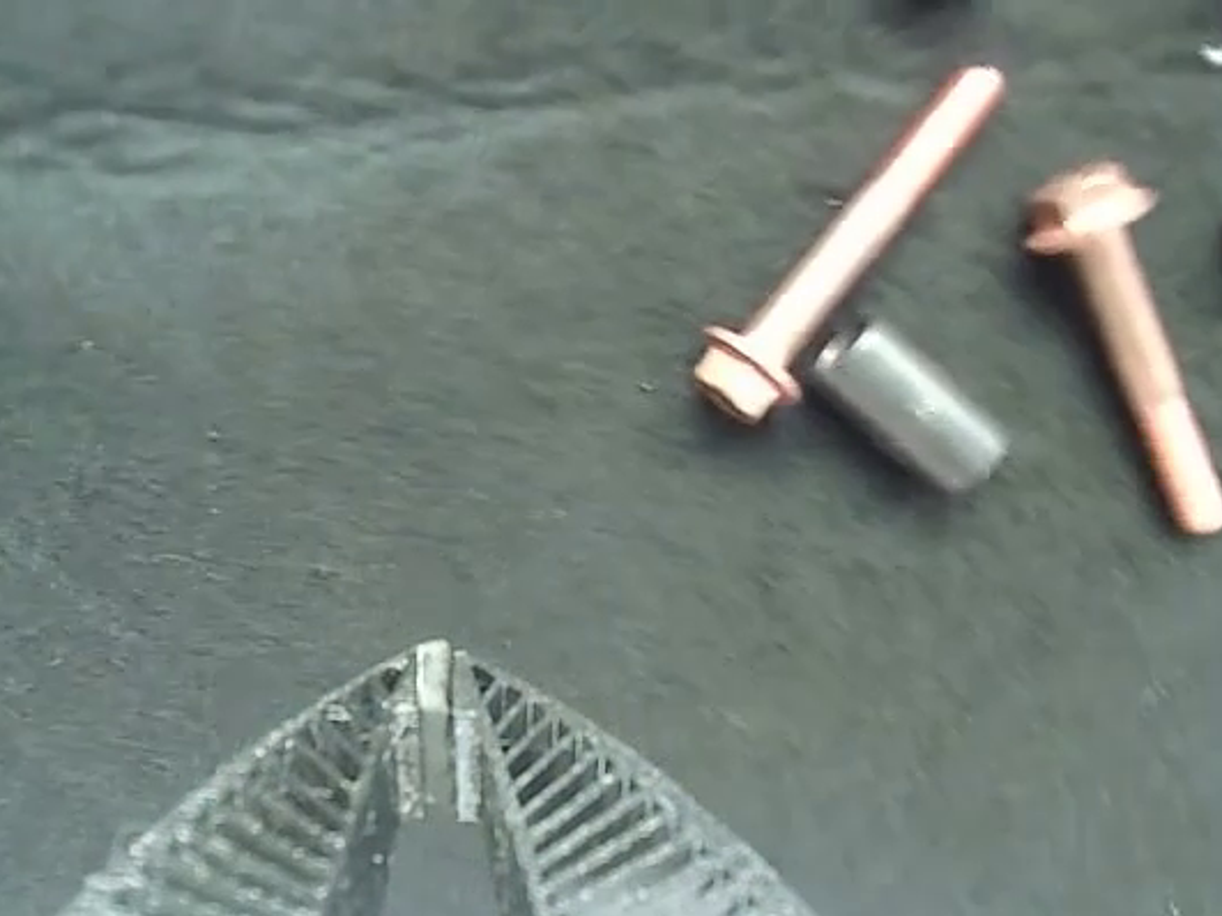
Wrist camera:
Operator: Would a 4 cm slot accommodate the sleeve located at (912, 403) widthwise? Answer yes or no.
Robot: Yes.
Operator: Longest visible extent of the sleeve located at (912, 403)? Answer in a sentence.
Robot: It comes to about 3.9 cm.
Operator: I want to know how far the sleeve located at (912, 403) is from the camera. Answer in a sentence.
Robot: The sleeve located at (912, 403) sits about 18.9 cm away.
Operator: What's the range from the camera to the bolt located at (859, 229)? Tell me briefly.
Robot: Roughly 18.2 cm from the viewpoint.
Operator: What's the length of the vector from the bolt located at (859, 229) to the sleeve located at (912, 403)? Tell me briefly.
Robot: Estimated: 3.2 cm.
